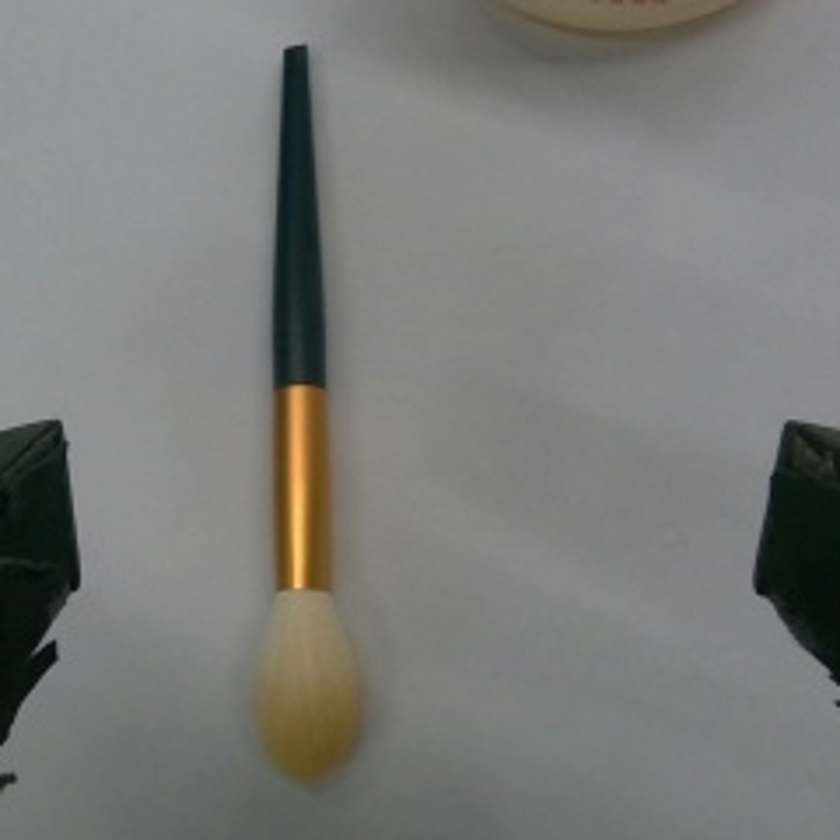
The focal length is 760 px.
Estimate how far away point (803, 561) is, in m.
0.082
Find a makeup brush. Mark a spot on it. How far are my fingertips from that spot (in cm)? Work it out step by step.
Where the fingertips would meet: pixel (401, 463), depth ≈ 11.2 cm
Makeup brush: pixel (309, 705), depth ≈ 15.9 cm
Ahead = object depth − fingertip depth = 15.9 − 11.2 = 4.7 cm
Right of the fingertips ≈ -1.5 cm
Down from the fingertips ≈ 5.3 cm
Total distance = √(ahead² + right² + down²) = √(4.7² + (-1.5)² + 5.3²) = 7.2 cm
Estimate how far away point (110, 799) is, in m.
0.168
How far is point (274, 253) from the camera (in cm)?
19.6
